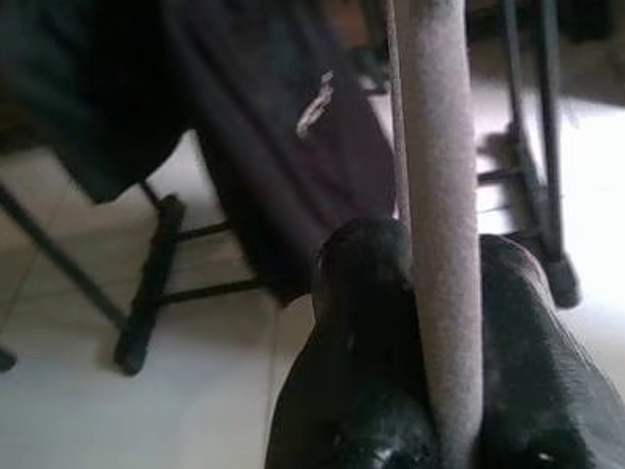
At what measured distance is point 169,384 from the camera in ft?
3.149

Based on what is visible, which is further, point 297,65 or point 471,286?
point 297,65

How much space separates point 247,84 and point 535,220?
21.82 inches

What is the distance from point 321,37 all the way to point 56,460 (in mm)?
702

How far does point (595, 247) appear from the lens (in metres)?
0.891

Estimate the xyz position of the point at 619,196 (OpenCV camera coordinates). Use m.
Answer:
(0.475, -0.058, 0.936)

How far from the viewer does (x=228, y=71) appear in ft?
1.700

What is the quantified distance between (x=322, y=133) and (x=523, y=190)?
459 mm

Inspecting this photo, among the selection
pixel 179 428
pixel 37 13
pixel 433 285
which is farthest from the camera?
pixel 179 428

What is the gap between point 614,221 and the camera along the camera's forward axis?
907 mm

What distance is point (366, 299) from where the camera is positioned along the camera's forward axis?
69mm

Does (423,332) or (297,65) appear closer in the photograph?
(423,332)

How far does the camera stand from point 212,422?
2.943ft

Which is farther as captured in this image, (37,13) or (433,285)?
(37,13)

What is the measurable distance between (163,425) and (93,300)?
20.6 centimetres

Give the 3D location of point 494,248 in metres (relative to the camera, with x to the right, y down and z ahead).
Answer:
(0.022, 0.002, 0.076)

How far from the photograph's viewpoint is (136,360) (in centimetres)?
98.0

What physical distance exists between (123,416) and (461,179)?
975 mm

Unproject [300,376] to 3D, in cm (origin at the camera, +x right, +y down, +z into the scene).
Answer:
(-0.1, 1.5, 6.7)

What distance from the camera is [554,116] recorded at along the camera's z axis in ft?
2.284

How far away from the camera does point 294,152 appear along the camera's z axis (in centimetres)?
59.1

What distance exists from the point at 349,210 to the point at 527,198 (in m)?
0.397

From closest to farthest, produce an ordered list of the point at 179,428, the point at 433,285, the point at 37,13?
the point at 433,285
the point at 37,13
the point at 179,428
